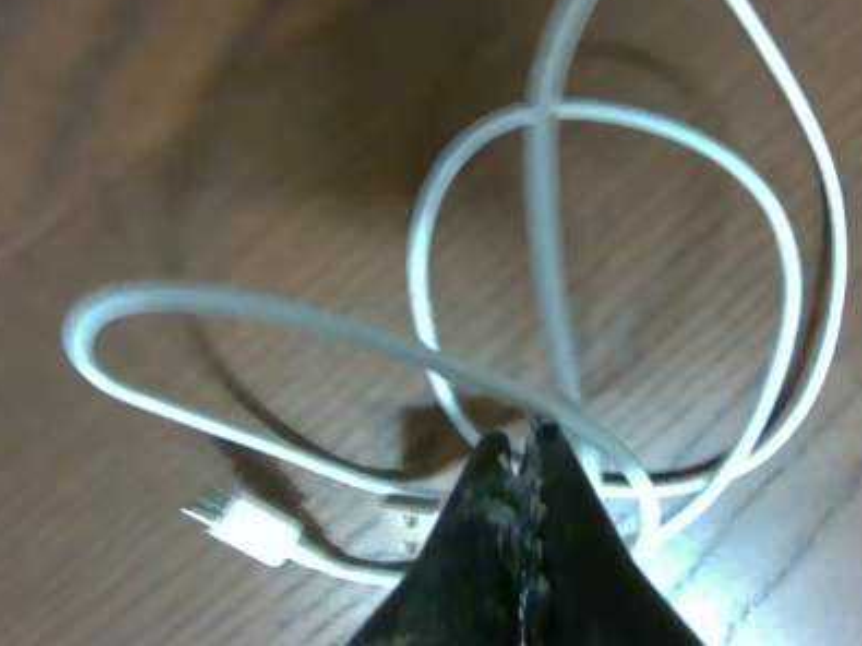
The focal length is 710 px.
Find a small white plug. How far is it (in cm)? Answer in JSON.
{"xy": [245, 524], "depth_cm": 16.1}
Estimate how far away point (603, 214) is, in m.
0.155
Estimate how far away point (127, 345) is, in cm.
15.6
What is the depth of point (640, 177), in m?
0.154
